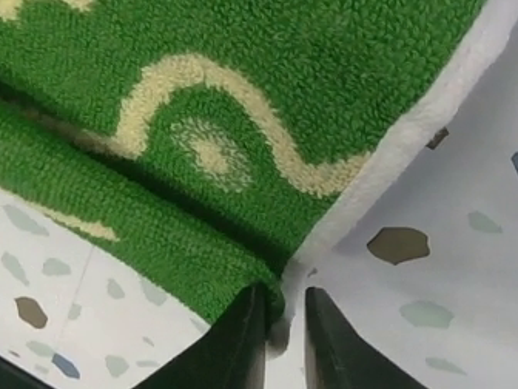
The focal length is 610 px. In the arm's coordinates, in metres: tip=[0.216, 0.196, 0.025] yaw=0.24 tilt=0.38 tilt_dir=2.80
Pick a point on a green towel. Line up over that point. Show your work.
Green towel: at (193, 50)
Where the gripper would land: (294, 280)
Error right in the image ≈ -0.022 m
Error up in the image ≈ 0.059 m
Image right, in the arm's axes = (cos(yaw), sin(yaw)) = (cos(0.24), sin(0.24)) = (0.971, 0.238)
Image up, in the arm's axes = (-sin(yaw), cos(yaw)) = (-0.238, 0.971)
Move = error right × image right + error up × image up = -0.022 × (0.971, 0.238) + 0.059 × (-0.238, 0.971) = (-0.035, 0.052) m
New position = tip + move = (0.216, 0.196) + (-0.035, 0.052) = (0.181, 0.248) m
Distance to move = √((-0.035)² + 0.052²) = 0.063 m
Lined up to begin with (within 0.02 m)? 0.063 ≥ 0.02, so no
